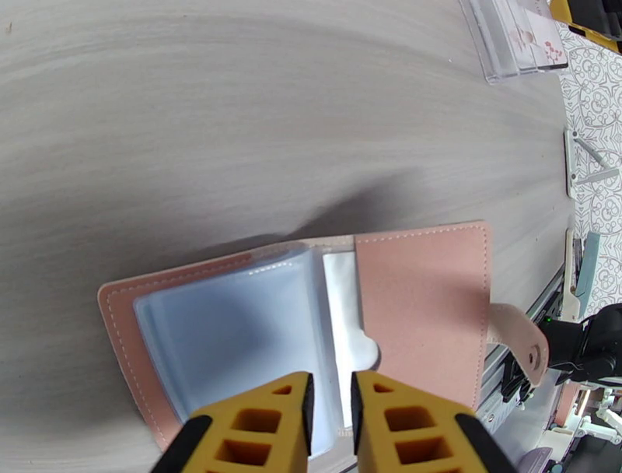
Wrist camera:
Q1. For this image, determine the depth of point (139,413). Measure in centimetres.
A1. 9.2 cm.

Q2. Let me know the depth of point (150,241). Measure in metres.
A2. 0.098 m.

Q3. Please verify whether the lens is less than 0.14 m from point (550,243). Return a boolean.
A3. False

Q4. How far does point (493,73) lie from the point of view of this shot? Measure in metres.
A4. 0.235 m.

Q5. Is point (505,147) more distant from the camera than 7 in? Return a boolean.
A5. True

